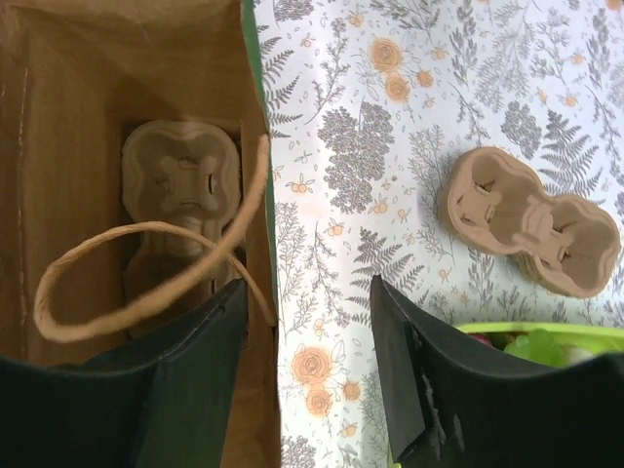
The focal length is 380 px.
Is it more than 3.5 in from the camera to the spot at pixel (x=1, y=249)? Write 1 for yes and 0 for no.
1
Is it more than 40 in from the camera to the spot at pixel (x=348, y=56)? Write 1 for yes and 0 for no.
0
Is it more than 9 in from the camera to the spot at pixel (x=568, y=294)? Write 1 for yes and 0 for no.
1
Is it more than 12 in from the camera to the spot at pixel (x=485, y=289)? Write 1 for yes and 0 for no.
1
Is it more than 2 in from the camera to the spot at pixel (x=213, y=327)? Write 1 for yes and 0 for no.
1
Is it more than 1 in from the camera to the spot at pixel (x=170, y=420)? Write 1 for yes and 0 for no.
1
